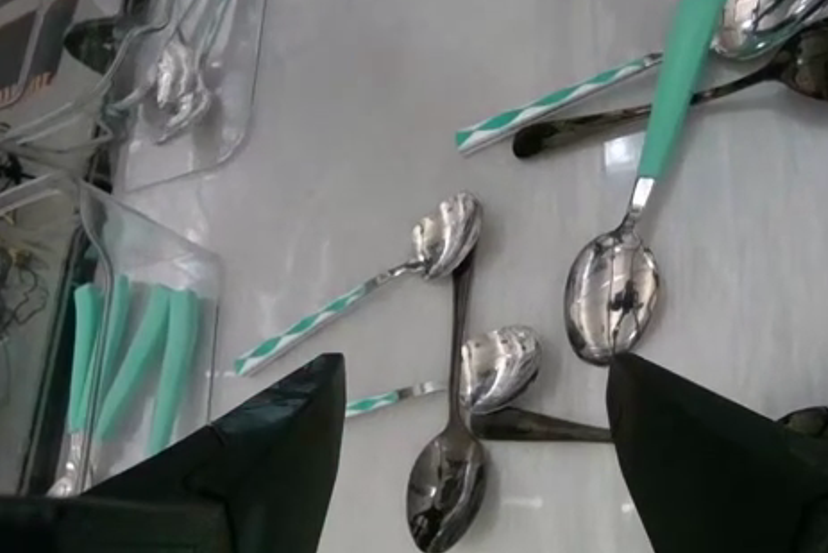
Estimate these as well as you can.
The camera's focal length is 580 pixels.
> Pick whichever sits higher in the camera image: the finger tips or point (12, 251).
point (12, 251)
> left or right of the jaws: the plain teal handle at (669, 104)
right
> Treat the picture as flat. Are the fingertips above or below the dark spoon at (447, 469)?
above
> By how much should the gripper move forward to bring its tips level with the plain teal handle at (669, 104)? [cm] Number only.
17.0
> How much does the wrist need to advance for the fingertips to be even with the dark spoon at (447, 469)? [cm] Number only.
11.6
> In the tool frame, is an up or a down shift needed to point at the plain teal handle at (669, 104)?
up
